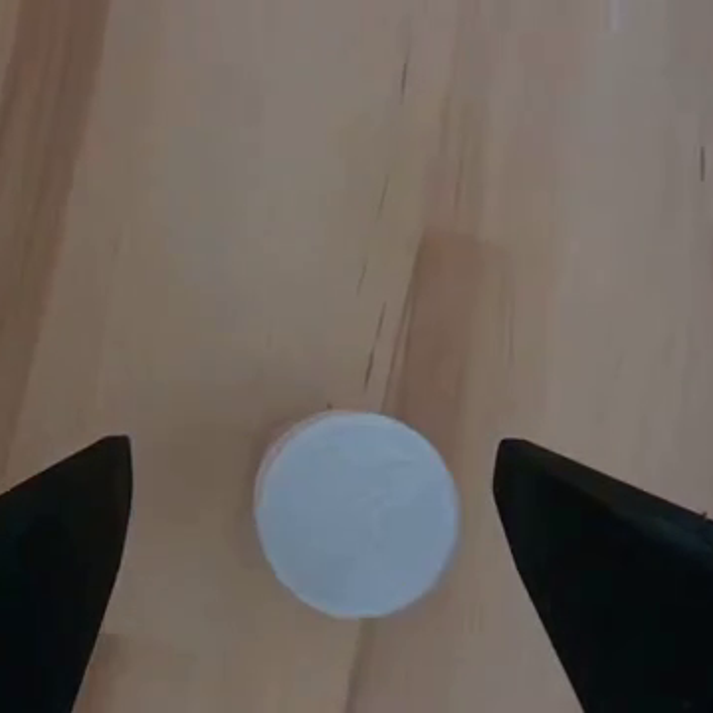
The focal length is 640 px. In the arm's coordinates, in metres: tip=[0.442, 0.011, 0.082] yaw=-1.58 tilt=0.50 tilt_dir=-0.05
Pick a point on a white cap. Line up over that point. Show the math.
White cap: at (357, 509)
Spot straight below the gripper: (321, 473)
Offset right in the image ≈ 0.007 m
Offset up in the image ≈ -0.007 m
Image right, in the arm's axes = (cos(yaw), sin(yaw)) = (cos(-1.58), sin(-1.58)) = (-0.009, -1.000)
Image up, in the arm's axes = (-sin(yaw), cos(yaw)) = (1.000, -0.009)
Move = offset right × image right + offset up × image up = 0.007 × (-0.009, -1.000) + (-0.007) × (1.000, -0.009) = (-0.007, -0.007) m
New position = tip + move = (0.442, 0.011) + (-0.007, -0.007) = (0.435, 0.004) m
Length of the move = √((-0.007)² + (-0.007)²) = 0.010 m
Lined up to begin with (within 0.02 m)? 0.010 < 0.02, so yes
